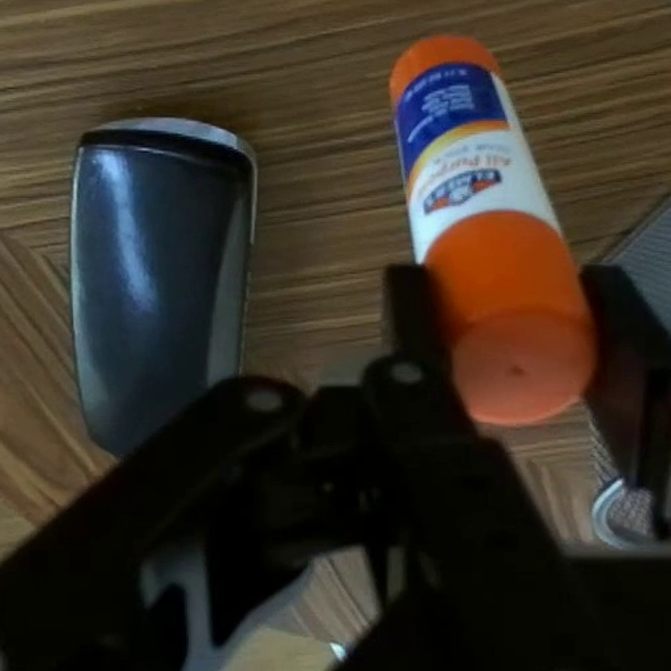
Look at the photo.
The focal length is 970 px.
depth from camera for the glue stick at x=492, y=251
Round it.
around 6 in
